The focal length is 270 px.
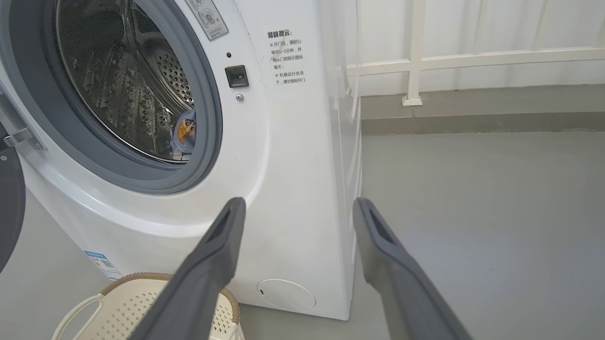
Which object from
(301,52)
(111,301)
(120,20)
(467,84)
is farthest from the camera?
(467,84)

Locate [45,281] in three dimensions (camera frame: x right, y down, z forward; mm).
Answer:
(-677, 295, 667)

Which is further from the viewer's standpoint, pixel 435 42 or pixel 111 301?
pixel 435 42

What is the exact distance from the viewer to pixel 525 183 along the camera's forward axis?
731 millimetres

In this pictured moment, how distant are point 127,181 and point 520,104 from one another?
119.8 centimetres

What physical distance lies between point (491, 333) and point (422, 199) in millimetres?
346

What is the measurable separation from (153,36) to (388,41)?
2.409ft

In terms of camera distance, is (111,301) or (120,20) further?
(120,20)

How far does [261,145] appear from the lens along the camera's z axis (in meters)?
0.308

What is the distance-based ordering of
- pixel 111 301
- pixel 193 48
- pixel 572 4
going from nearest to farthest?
pixel 193 48, pixel 111 301, pixel 572 4

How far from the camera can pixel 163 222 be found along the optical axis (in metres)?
0.446

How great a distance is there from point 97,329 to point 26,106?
37.7 centimetres

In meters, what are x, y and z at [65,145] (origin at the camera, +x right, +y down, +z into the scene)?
(-0.365, -0.038, 0.390)

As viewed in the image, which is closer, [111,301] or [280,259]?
[280,259]

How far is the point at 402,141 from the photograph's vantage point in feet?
3.290

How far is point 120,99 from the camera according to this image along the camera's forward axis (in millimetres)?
549

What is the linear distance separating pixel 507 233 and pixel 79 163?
0.841 m

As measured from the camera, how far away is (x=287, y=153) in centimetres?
29.1

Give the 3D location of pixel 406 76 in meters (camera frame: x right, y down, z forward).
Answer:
(0.391, -0.355, 1.026)

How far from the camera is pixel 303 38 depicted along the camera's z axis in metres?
0.221

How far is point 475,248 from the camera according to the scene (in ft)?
1.918

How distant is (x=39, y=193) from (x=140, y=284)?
0.813 ft

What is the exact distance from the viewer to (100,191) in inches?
17.28
